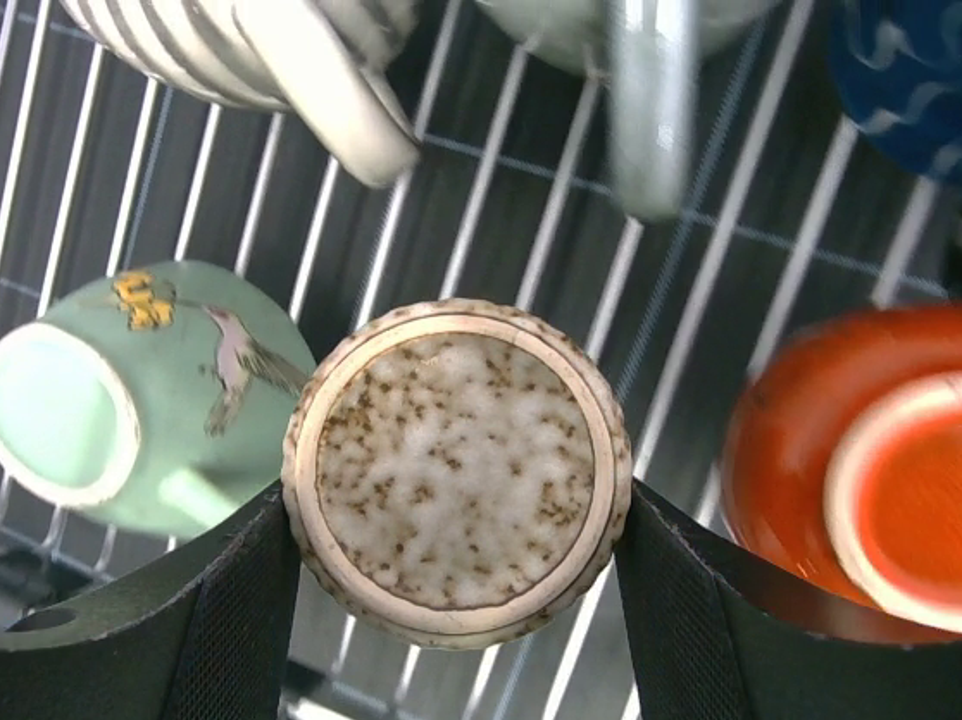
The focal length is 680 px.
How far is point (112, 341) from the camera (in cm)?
16.9
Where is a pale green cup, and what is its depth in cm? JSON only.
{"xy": [137, 405], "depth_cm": 16.6}
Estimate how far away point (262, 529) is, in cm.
12.1
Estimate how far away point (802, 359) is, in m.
0.14
